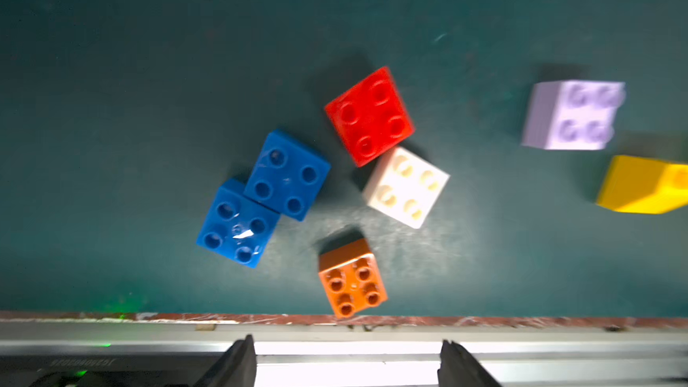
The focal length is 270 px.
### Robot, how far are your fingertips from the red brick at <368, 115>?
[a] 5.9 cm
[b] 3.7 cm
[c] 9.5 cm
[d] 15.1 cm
[c]

